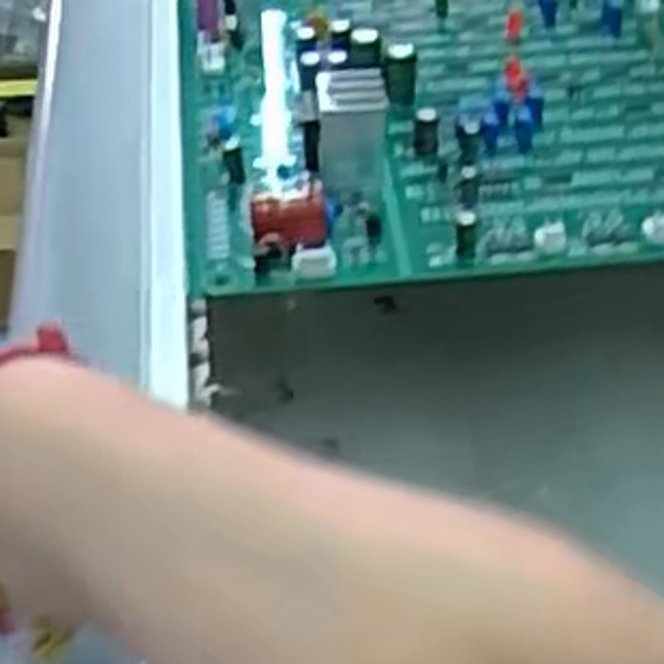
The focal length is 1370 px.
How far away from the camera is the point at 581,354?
531 mm

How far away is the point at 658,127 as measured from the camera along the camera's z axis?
0.46 meters

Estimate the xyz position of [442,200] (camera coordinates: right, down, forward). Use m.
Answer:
(0.035, -0.042, 0.433)

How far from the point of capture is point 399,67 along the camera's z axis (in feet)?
1.53

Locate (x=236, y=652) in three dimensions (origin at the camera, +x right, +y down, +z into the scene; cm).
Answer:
(-1.3, 4.5, 19.9)

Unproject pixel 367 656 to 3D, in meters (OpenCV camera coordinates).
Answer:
(0.005, 0.045, 0.194)

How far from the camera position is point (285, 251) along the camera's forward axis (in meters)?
0.41

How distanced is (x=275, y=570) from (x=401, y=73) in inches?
11.63

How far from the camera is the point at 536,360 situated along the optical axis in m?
0.54

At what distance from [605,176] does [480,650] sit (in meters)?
0.27

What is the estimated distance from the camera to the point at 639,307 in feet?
1.67

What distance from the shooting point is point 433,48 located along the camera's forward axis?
1.655 ft

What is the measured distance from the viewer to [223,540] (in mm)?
204

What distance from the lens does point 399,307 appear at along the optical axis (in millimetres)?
551
